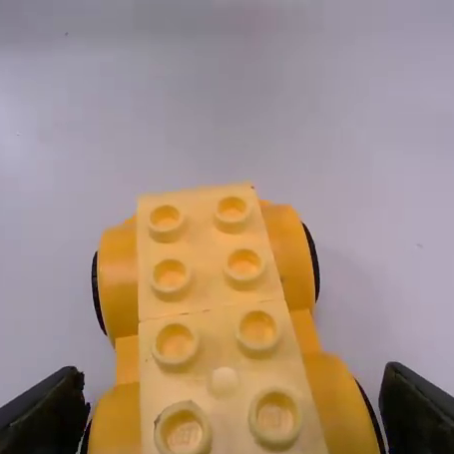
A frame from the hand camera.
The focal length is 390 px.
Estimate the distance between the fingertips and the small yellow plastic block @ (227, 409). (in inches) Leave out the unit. 1.0
